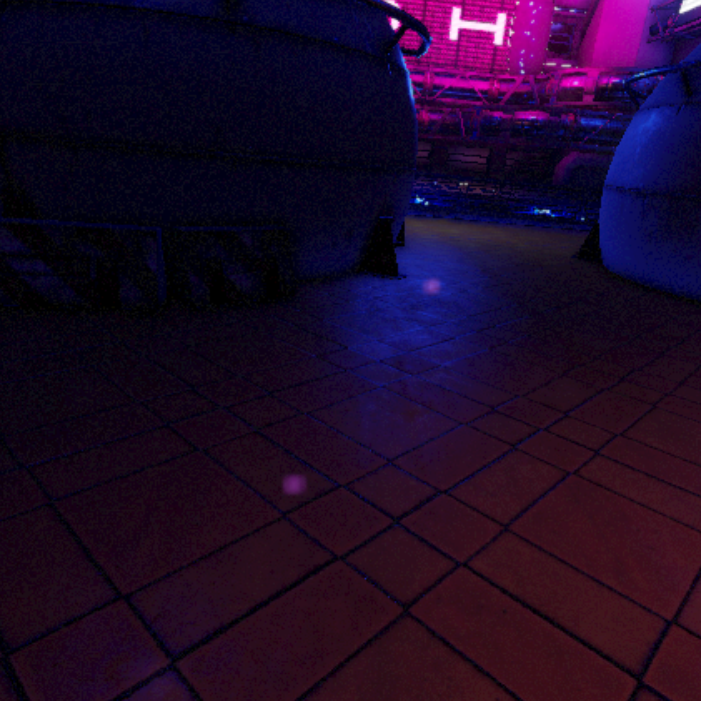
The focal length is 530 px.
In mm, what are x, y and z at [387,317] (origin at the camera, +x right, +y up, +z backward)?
(481, 410, -6781)

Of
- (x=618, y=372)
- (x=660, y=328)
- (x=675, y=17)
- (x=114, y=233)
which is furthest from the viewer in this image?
(x=675, y=17)

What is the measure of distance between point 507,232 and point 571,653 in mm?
16070

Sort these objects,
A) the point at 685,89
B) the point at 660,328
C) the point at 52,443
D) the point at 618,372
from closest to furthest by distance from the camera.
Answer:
1. the point at 52,443
2. the point at 618,372
3. the point at 660,328
4. the point at 685,89

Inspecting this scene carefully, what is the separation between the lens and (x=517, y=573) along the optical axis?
261 centimetres

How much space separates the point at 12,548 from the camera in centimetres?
258

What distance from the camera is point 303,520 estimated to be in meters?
2.91

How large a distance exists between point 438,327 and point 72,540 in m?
4.76

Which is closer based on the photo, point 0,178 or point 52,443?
point 52,443

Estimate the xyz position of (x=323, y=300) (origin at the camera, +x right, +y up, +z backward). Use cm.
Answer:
(-34, 66, -730)

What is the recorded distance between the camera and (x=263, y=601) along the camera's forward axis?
7.74 ft

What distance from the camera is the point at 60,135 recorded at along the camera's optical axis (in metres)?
6.86

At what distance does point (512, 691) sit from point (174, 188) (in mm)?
6689

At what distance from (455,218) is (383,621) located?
60.6 ft

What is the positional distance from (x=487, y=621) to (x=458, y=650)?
220 millimetres

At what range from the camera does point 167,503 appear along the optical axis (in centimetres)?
297

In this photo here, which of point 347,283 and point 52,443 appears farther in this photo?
point 347,283

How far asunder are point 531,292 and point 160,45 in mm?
6342

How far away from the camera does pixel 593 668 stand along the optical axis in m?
2.12

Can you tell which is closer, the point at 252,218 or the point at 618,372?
the point at 618,372

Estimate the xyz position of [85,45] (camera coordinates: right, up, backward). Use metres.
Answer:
(-3.11, 3.59, -6.60)

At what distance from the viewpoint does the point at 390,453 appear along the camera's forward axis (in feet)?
11.9

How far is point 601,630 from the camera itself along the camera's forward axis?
7.57ft
